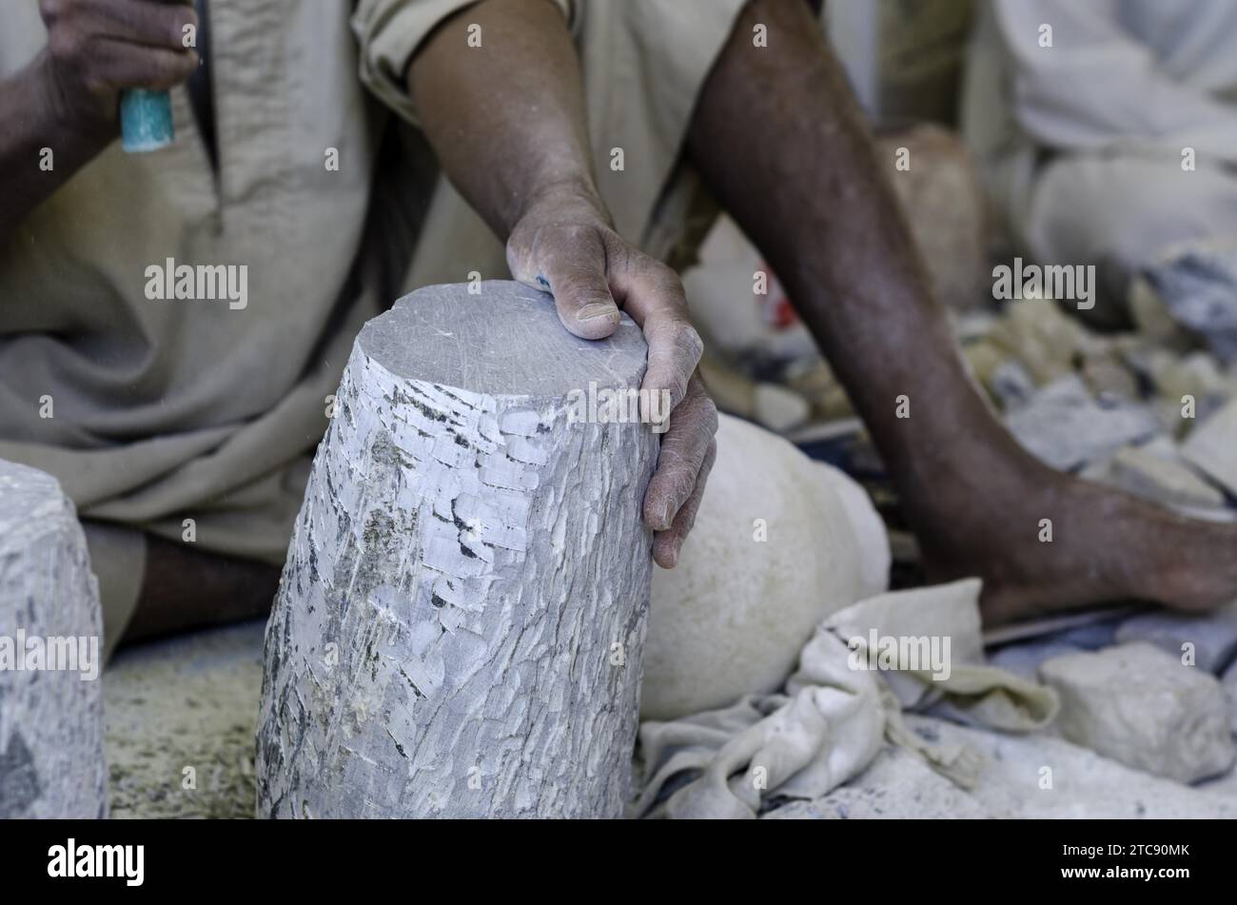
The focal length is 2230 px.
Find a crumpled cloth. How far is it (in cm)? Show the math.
Position in the image: (837, 712)
Edge pixels: (630, 809), (982, 657)
Span in pixels = sqrt((982 - 630)^2 + (809 - 657)^2) = 383 px
Physical span ≈ 24.4 cm
Distance from the camera = focal length * physical span / span in pixels = 2230 * 24.4 / 383 = 142.1 cm
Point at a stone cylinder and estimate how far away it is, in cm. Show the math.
Position in the image: (465, 575)
Edge pixels: (413, 816), (524, 289)
Span in pixels = sqrt((524 - 413)^2 + (816 - 289)^2) = 539 px
Physical span ≈ 28.5 cm
Distance from the camera = focal length * physical span / span in pixels = 2230 * 28.5 / 539 = 117.9 cm
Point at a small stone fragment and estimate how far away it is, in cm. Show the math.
Position in the image: (1076, 424)
Edge pixels: (1006, 422), (1158, 426)
Span in pixels = sqrt((1158 - 1006)^2 + (426 - 422)^2) = 152 px
Physical span ≈ 13.4 cm
Distance from the camera = focal length * physical span / span in pixels = 2230 * 13.4 / 152 = 196.6 cm
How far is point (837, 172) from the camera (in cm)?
162.9
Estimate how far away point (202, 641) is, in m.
1.507
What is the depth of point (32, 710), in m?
1.071
